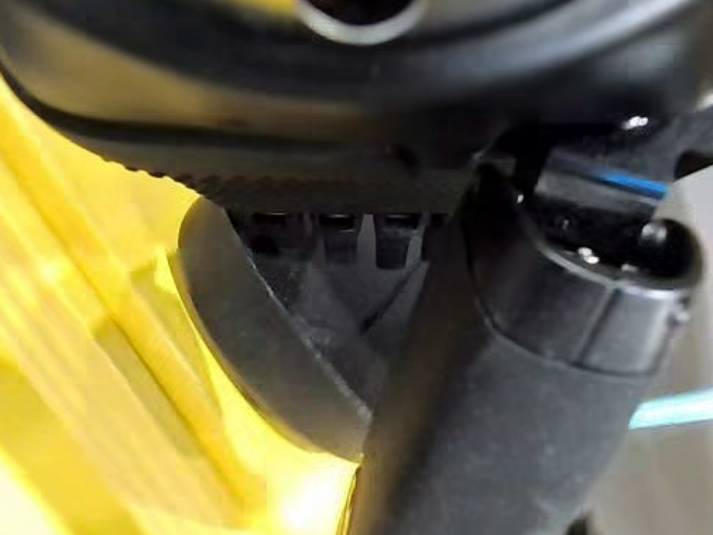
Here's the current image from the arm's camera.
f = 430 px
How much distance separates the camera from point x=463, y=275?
2.4 inches
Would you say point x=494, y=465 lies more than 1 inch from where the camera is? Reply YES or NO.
YES
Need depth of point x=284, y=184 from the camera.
3.0 inches
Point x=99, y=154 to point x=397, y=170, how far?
1.7 inches
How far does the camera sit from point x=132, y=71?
2.0 inches
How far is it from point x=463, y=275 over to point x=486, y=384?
0.6 inches
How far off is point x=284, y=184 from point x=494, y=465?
2.2 inches
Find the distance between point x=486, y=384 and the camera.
2.4 inches
